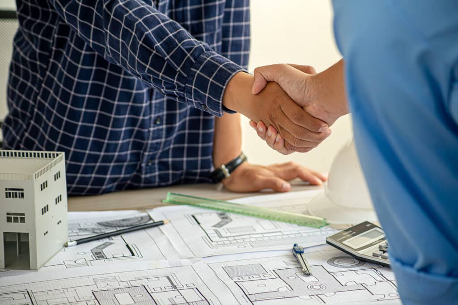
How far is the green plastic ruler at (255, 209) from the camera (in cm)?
178.9
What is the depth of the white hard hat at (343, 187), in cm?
176.4
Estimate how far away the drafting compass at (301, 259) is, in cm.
161.0
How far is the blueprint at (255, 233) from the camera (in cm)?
170.3
